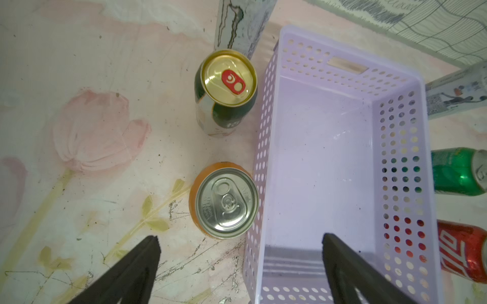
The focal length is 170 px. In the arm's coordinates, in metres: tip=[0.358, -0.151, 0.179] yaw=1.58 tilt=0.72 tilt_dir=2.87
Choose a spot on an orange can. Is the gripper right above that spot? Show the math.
Orange can: pixel (227, 202)
Where the gripper would land: (226, 226)
Gap right in the picture ~ 0.001 m
Gap up in the picture ~ 0.018 m
Picture right, in the arm's axes = (cos(yaw), sin(yaw)) = (cos(1.58), sin(1.58)) = (-0.009, 1.000)
Picture up, in the arm's axes = (-sin(yaw), cos(yaw)) = (-1.000, -0.009)
Move = gap right * picture right + gap up * picture up = 0.001 * (-0.009, 1.000) + 0.018 * (-1.000, -0.009) = (-0.018, 0.001) m
Target = tip + move = (0.358, -0.151) + (-0.018, 0.001) = (0.340, -0.150) m
Length of the move = sqrt((-0.018)**2 + 0.001**2) = 0.018 m
Lined up (within 0.02 m)? 0.018 < 0.02, so yes
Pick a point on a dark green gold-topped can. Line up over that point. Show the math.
Dark green gold-topped can: pixel (227, 89)
Where the gripper would land: (226, 226)
Gap right in the picture ~ -0.001 m
Gap up in the picture ~ 0.115 m
Picture right, in the arm's axes = (cos(yaw), sin(yaw)) = (cos(1.58), sin(1.58)) = (-0.009, 1.000)
Picture up, in the arm's axes = (-sin(yaw), cos(yaw)) = (-1.000, -0.009)
Move = gap right * picture right + gap up * picture up = -0.001 * (-0.009, 1.000) + 0.115 * (-1.000, -0.009) = (-0.115, -0.002) m
Target = tip + move = (0.358, -0.151) + (-0.115, -0.002) = (0.243, -0.153) m
Length of the move = sqrt((-0.115)**2 + (-0.002)**2) = 0.115 m
Already lined up (within 0.02 m)? 0.115 >= 0.02, so no
